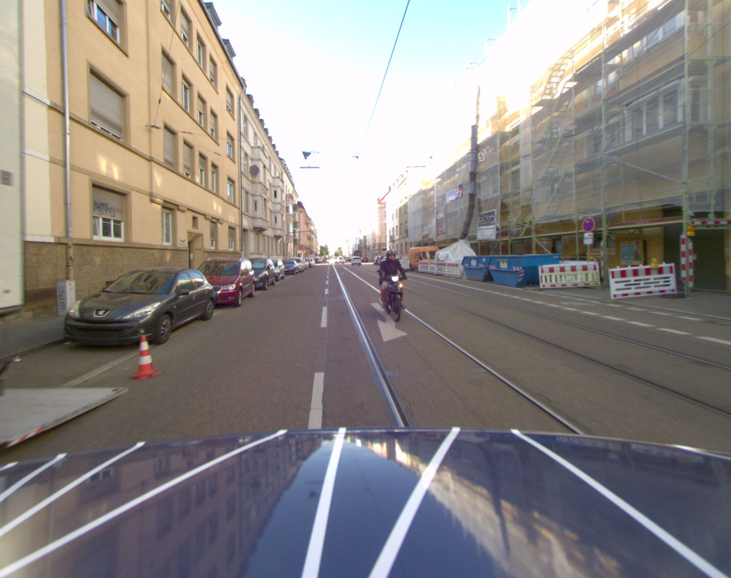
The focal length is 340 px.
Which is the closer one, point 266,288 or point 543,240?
point 266,288

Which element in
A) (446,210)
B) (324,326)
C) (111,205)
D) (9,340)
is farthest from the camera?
(446,210)

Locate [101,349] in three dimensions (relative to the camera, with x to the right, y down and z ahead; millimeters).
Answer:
(-4512, 1027, 5518)

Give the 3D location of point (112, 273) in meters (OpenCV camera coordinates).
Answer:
(-8.24, -0.50, 10.35)

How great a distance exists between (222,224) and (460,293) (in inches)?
612

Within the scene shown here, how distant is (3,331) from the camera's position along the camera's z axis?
2.34 meters

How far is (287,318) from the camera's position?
936 centimetres

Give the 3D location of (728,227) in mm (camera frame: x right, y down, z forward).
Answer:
(11031, -1917, 10946)

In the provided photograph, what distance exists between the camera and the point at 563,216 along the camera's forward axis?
16257 millimetres

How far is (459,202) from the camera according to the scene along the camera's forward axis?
2857cm

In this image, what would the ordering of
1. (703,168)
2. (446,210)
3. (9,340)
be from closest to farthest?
(9,340), (703,168), (446,210)

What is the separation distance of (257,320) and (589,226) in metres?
14.0

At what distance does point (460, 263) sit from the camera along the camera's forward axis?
75.1 ft

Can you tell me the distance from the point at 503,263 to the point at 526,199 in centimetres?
751

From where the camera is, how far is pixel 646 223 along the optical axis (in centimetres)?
1239

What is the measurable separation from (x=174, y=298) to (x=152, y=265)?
7.48 m

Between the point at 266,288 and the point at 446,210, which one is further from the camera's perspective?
the point at 446,210

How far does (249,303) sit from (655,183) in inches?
653

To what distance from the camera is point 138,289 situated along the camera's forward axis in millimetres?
6690

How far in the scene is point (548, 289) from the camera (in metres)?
14.9

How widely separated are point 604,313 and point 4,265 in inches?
468

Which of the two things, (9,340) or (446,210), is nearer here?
(9,340)

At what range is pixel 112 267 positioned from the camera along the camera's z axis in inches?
406
